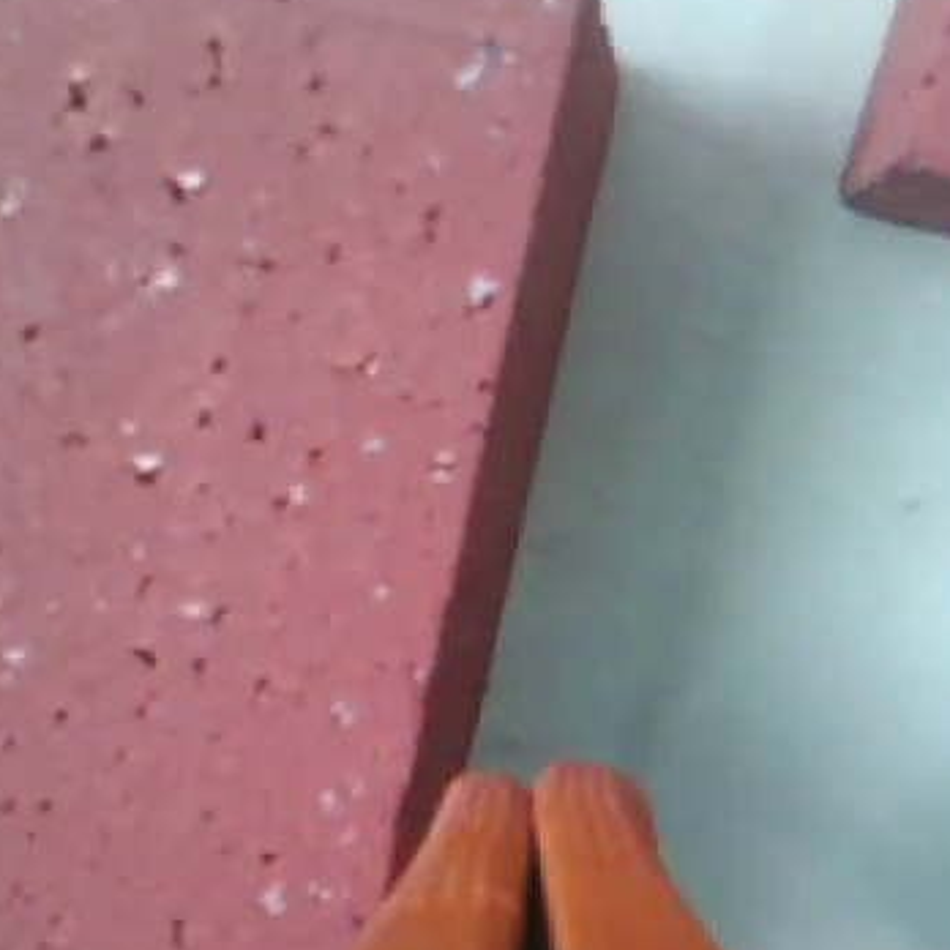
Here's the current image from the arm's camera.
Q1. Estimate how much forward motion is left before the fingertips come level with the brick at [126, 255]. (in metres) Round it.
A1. 0.02 m.

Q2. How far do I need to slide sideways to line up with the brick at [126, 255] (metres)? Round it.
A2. 0.04 m to the left.

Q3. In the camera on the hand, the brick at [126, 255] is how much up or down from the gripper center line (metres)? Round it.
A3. 0.05 m up.

